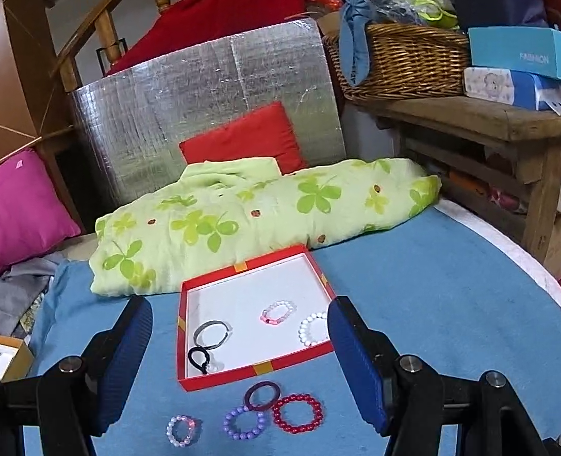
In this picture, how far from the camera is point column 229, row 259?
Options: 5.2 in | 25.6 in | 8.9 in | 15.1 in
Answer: 25.6 in
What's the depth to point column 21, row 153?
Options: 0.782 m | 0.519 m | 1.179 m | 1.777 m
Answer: 0.782 m
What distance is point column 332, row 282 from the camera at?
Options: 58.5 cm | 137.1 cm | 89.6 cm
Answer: 58.5 cm
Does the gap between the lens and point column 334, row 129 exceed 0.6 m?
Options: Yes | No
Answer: Yes
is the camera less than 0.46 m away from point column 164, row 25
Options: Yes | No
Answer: No
